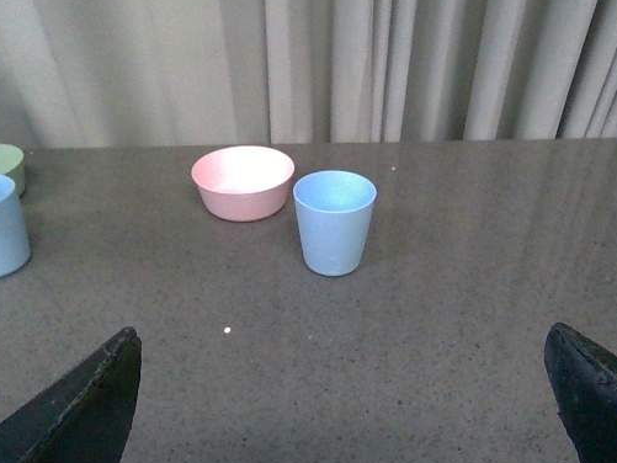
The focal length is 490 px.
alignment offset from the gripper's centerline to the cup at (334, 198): right 0.9 inches, down 6.0 inches
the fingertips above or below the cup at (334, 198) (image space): below
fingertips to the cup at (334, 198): 15.6 inches
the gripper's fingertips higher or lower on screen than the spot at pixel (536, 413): higher
